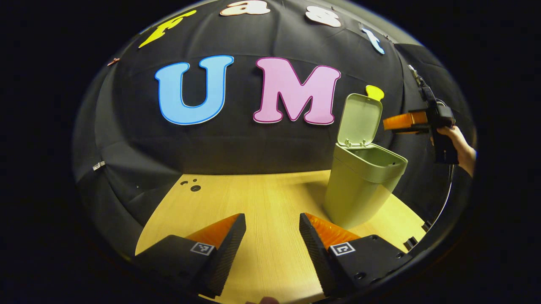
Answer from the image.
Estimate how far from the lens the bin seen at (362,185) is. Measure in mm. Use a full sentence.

The bin seen at (362,185) is at a depth of 267mm.

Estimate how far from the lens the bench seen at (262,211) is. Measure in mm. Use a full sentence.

In this image, the depth of the bench seen at (262,211) is roughly 436mm.

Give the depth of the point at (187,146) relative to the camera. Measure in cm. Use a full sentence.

The camera is separated from the point at (187,146) by 51.2cm.

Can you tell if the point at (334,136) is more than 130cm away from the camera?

No.

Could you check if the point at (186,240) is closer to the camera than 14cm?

Yes.

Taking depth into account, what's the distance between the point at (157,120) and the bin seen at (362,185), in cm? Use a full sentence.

Between the point at (157,120) and the bin seen at (362,185), the distance is 74.9cm.

